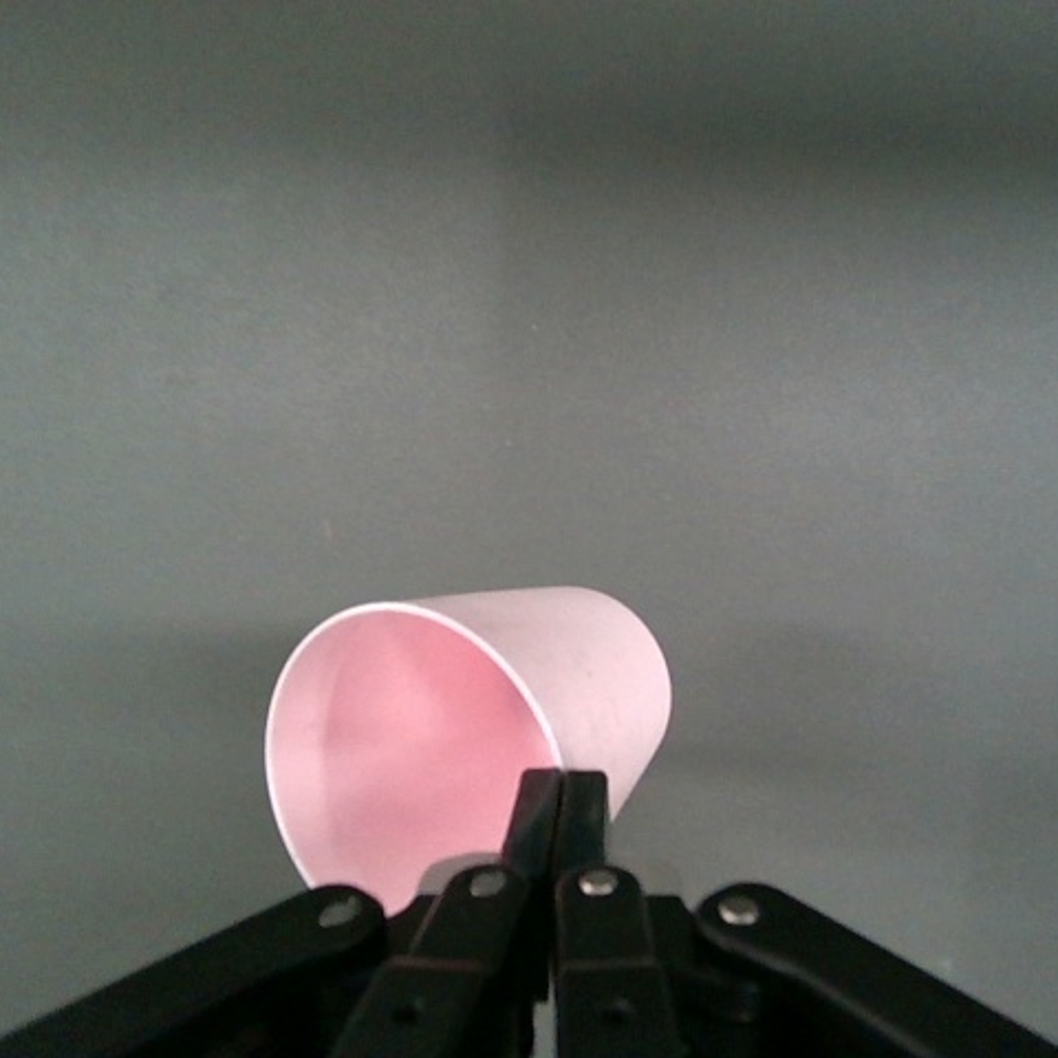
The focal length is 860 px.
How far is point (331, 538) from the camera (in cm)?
35.2
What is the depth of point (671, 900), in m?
0.12
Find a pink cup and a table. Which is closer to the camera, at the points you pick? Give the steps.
Pink cup: at (470, 746), depth ≈ 22.9 cm
Table: at (948, 331), depth ≈ 33.1 cm
Compare the depths: 22.9 < 33.1
Closer to the camera: pink cup
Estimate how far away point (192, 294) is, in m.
0.35
